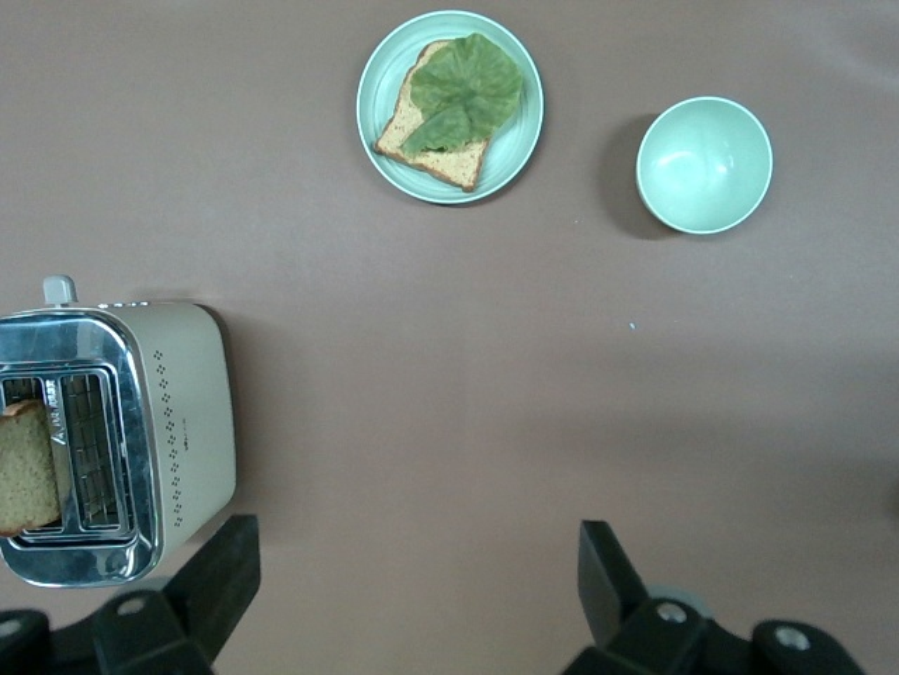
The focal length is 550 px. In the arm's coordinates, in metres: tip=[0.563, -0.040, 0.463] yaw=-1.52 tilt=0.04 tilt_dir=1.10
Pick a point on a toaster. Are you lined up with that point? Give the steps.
Toaster: pixel (129, 376)
Spot straight below the gripper: (461, 370)
Gap right in the picture ~ -0.280 m
Gap up in the picture ~ 0.018 m
Picture right, in the arm's axes = (cos(yaw), sin(yaw)) = (cos(-1.52), sin(-1.52)) = (0.051, -0.999)
Picture up, in the arm's axes = (-sin(yaw), cos(yaw)) = (0.999, 0.051)
Move = gap right * picture right + gap up * picture up = -0.280 * (0.051, -0.999) + 0.018 * (0.999, 0.051) = (0.004, 0.281) m
Target = tip + move = (0.563, -0.040) + (0.004, 0.281) = (0.567, 0.241) m
Distance to move = sqrt(0.004**2 + 0.281**2) = 0.281 m
Lined up (within 0.02 m)? 0.281 >= 0.02, so no
